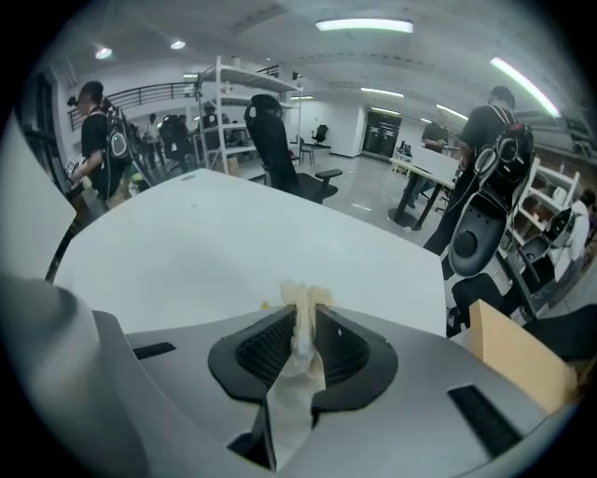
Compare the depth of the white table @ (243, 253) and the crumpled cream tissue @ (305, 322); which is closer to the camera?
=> the crumpled cream tissue
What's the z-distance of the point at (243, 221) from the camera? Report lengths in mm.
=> 214 millimetres
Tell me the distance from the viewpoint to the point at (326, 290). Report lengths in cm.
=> 12.9 centimetres
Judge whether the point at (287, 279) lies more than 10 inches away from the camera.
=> no
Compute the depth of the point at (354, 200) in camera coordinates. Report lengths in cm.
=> 225.5 centimetres
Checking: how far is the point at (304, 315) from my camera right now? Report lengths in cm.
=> 10.8 centimetres
